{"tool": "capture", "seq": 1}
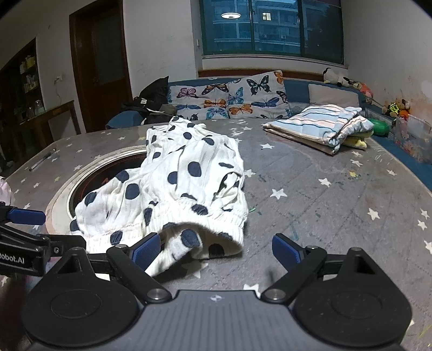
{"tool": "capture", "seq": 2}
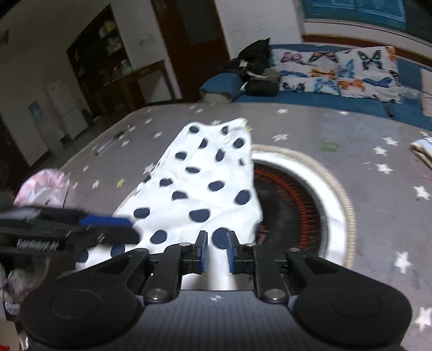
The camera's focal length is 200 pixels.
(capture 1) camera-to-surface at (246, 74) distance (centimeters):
210
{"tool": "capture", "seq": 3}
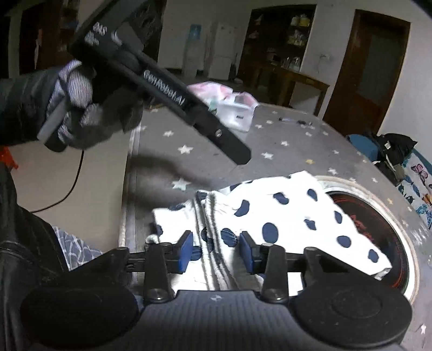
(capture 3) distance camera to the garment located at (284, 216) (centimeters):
21
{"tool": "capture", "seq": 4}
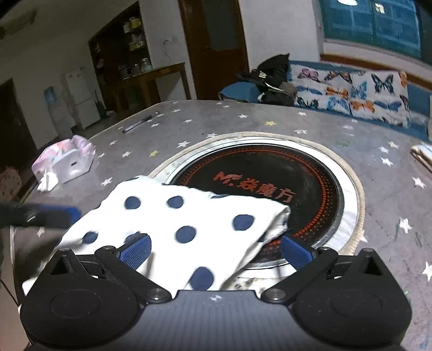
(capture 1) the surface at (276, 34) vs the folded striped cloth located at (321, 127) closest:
folded striped cloth located at (321, 127)
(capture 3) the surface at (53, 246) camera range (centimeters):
20
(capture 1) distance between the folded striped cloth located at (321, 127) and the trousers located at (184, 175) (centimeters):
33
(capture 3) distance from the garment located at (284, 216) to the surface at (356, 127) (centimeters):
251
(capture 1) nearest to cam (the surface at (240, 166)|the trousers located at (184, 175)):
trousers located at (184, 175)
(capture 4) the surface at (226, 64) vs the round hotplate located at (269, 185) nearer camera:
round hotplate located at (269, 185)
